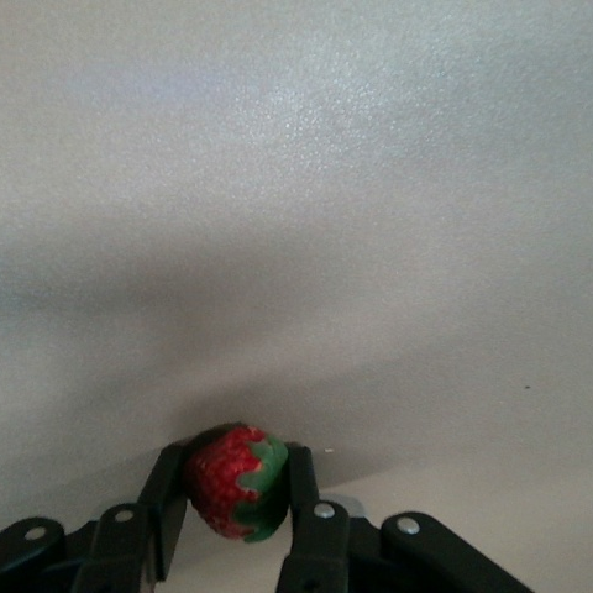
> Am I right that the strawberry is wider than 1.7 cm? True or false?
true
